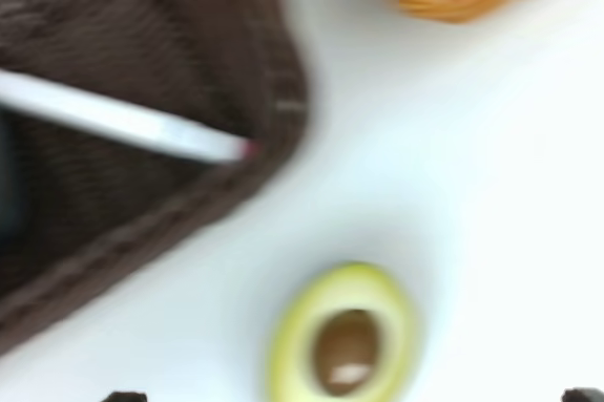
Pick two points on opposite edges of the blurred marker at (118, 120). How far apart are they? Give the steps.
Real size ≈ 1.8 cm
Opposite edges: (113, 140), (123, 102)
Size in the image = √((123 − 113)² + (140 − 102)²) = 39 px
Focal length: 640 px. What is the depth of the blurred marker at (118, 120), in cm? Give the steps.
Depth = focal length × real size / size in the image = 640 × 1.8 / 39 = 29.5 cm
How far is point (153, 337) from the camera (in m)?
0.313
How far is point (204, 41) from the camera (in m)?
0.299
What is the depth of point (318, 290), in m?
0.270
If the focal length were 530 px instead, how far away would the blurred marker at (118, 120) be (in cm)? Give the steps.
Depth = focal length × real size / size in the image = 530 × 1.8 / 39 = 24.5 cm
